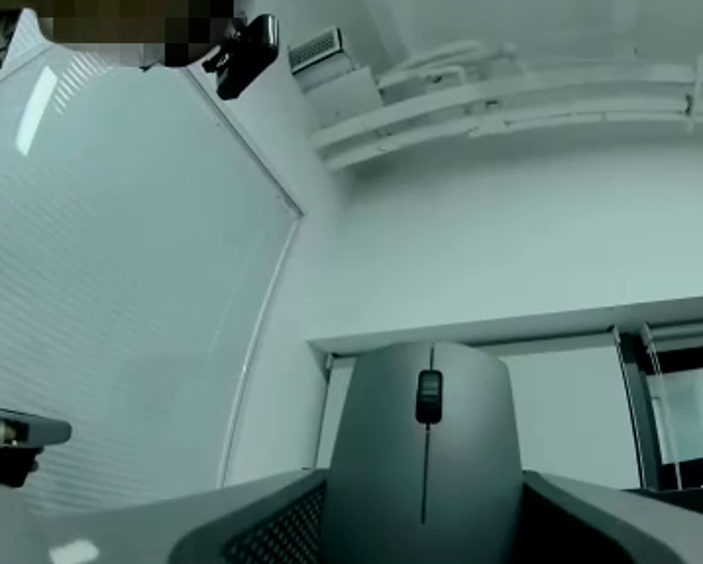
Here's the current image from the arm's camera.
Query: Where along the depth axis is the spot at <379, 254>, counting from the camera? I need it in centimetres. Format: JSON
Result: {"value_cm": 149.6}
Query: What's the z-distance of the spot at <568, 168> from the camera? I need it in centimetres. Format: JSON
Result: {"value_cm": 126.1}
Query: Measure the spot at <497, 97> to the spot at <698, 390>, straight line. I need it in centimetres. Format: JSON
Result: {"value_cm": 162.2}
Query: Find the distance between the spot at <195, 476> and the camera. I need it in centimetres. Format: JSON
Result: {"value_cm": 81.7}
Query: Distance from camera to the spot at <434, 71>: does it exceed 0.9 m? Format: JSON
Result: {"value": true}
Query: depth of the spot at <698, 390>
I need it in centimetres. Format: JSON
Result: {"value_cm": 63.6}
